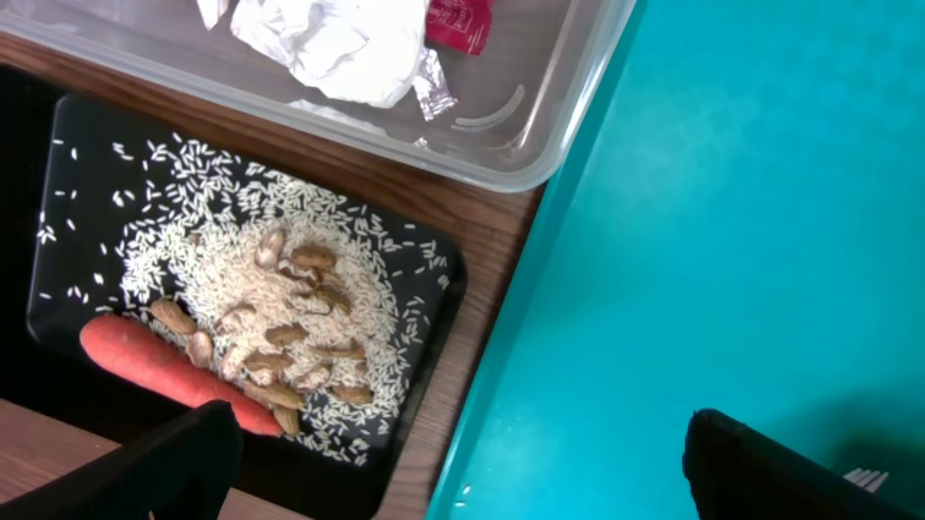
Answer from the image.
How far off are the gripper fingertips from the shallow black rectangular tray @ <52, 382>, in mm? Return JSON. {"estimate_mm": 336}
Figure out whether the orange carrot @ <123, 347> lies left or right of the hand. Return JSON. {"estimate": "left"}
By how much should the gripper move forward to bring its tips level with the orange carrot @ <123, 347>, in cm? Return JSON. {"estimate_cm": 15.6}
